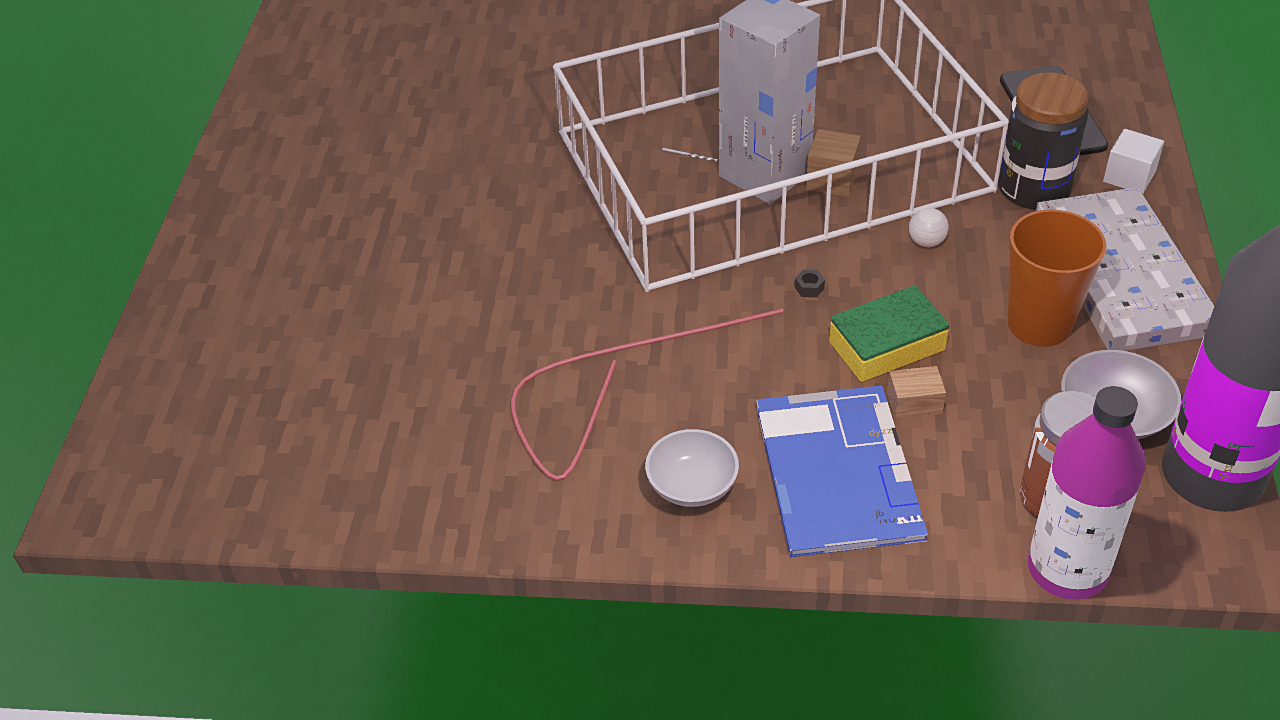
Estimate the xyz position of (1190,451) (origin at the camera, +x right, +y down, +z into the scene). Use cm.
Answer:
(46.4, 7.7, 125.6)

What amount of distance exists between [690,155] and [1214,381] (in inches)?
25.42

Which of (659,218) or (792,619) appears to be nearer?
(659,218)

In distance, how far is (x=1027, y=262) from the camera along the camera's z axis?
1.344 m

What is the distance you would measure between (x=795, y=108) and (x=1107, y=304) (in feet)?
1.197

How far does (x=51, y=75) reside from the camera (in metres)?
2.906

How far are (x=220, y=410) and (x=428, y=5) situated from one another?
68.0 centimetres

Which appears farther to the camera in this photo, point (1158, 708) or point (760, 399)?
point (1158, 708)

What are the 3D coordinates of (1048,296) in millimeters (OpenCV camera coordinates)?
(373, -58, 1361)

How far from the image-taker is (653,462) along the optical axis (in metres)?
1.320

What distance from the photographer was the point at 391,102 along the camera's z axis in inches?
67.90

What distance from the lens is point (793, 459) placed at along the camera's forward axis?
132.5 centimetres

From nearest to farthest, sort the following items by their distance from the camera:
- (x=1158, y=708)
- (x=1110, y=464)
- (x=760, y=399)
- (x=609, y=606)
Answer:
(x=1110, y=464)
(x=760, y=399)
(x=1158, y=708)
(x=609, y=606)

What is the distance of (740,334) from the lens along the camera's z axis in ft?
4.749

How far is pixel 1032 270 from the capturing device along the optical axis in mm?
1346

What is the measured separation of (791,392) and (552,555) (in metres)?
0.282

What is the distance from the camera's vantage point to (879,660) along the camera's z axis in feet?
6.362
